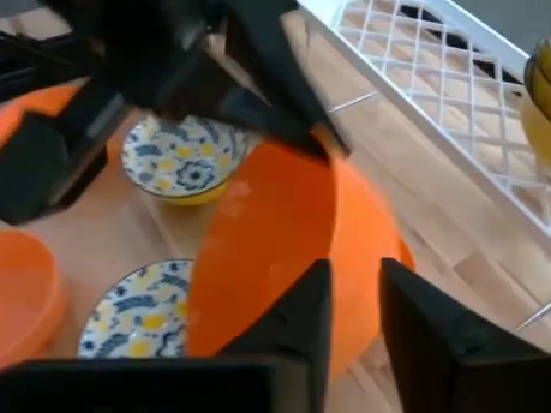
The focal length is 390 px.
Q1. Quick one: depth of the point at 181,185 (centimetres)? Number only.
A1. 42.9

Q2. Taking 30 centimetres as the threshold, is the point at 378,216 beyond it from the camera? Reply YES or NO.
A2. NO.

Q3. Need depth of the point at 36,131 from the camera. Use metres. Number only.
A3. 0.135

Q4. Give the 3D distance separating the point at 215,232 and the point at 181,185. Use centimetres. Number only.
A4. 21.7

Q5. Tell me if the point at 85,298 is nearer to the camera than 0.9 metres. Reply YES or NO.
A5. YES.

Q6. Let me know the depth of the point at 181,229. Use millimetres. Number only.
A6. 409

